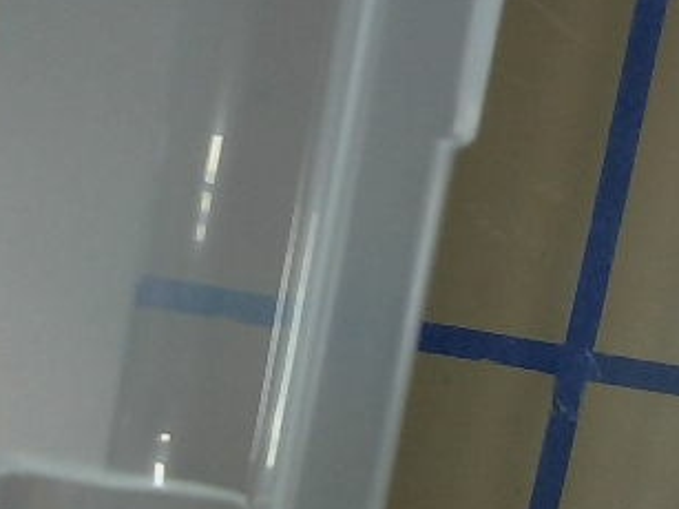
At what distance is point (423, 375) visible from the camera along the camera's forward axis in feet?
1.066

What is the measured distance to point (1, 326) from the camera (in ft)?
1.061

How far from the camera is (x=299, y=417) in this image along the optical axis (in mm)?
327

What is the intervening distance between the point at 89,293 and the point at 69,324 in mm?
12

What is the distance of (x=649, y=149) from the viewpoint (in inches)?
12.35

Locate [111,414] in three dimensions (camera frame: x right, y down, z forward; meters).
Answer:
(-0.071, 0.050, 0.327)

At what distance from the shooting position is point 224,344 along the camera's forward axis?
0.324 meters

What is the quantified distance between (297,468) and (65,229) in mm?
103

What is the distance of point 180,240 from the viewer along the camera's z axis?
319mm

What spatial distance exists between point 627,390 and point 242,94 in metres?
0.153

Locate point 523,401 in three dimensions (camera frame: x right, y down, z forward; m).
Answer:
(0.059, 0.047, 0.326)

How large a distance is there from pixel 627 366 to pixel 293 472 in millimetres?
113

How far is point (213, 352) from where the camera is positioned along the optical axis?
0.324 meters

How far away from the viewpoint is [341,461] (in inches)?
12.96

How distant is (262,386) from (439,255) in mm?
69

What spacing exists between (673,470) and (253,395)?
139mm

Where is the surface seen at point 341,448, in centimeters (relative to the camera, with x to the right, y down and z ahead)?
(0.1, 6.2, 32.8)

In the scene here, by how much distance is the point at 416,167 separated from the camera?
31.5 centimetres
